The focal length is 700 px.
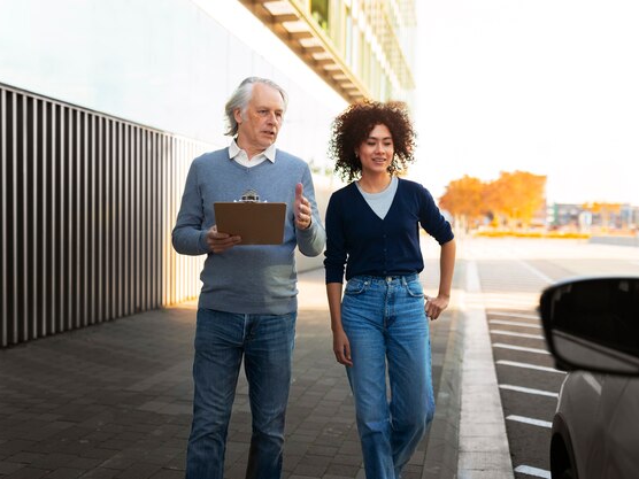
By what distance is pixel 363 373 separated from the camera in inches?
121

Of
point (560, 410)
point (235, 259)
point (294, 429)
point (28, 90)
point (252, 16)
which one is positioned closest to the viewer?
point (560, 410)

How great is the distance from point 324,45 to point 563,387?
54.5ft

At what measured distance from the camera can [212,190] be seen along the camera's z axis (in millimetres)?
2961

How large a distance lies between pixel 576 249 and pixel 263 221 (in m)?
41.5

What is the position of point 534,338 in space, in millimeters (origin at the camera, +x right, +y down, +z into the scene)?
(2880, 1321, 9314)

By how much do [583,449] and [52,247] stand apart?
7327 mm

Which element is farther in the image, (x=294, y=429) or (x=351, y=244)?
(x=294, y=429)

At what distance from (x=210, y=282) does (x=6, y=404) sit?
3134 millimetres

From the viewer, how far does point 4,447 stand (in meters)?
4.24

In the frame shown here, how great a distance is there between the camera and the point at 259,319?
9.56ft

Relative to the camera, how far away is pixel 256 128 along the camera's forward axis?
9.72 ft

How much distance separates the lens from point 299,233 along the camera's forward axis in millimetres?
3025

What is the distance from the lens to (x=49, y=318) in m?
8.08

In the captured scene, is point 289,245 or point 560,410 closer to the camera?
point 560,410

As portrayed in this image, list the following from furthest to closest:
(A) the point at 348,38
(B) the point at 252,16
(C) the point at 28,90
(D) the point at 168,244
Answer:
(A) the point at 348,38 > (B) the point at 252,16 > (D) the point at 168,244 > (C) the point at 28,90

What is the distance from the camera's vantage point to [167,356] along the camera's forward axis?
23.5 ft

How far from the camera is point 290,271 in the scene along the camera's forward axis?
9.94 feet

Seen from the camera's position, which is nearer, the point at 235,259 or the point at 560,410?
the point at 560,410

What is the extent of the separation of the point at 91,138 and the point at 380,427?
6.96 metres

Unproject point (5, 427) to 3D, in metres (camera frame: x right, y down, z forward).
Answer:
(-2.09, 1.26, 4.63)

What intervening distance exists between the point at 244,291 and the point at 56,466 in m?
1.89

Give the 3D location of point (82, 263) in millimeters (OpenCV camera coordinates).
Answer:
(-2980, 303, 8732)
